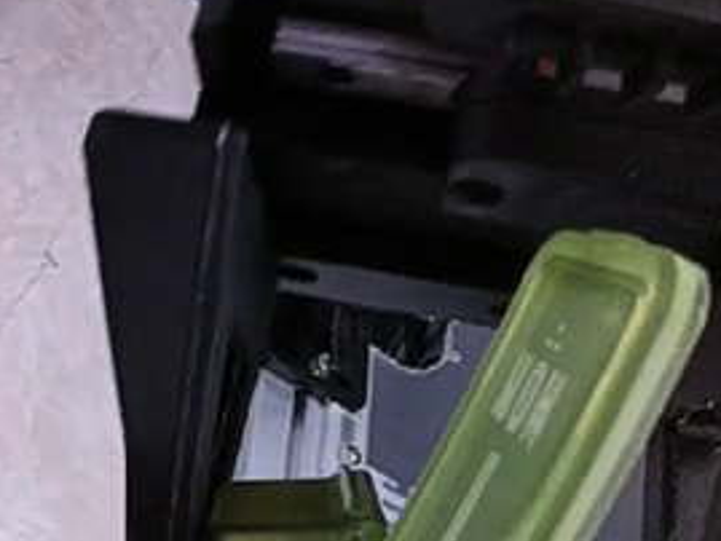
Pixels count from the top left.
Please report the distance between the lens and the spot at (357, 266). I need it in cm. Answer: roughly 15.6 centimeters
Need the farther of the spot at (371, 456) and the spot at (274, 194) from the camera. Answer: the spot at (371, 456)
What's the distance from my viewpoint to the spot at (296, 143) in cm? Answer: roughly 13.2 centimeters
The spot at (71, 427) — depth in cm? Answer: roughly 35.1 centimeters
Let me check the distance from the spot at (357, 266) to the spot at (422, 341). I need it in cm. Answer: roughly 40.6 centimeters
